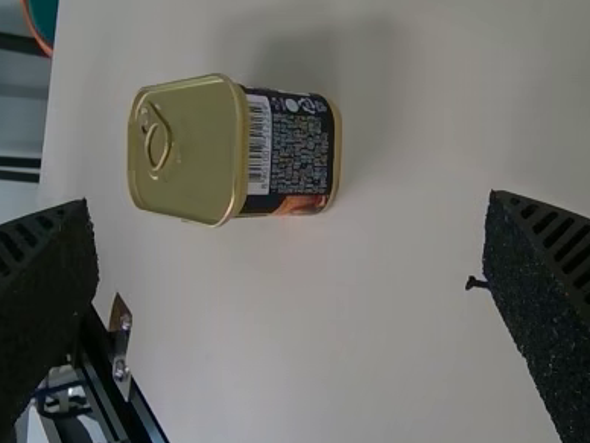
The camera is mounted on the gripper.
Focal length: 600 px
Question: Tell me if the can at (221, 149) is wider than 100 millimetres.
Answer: No

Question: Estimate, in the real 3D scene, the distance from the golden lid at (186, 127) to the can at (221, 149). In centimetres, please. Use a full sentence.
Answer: A straight line from the golden lid at (186, 127) to the can at (221, 149) would be 3.2 centimetres long.

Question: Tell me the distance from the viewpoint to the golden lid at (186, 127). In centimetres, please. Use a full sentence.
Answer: The estimated depth of the golden lid at (186, 127) from the camera is 24.7 centimetres.

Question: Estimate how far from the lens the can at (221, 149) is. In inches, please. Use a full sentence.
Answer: The can at (221, 149) lies at roughly 8.8 inches from the camera.

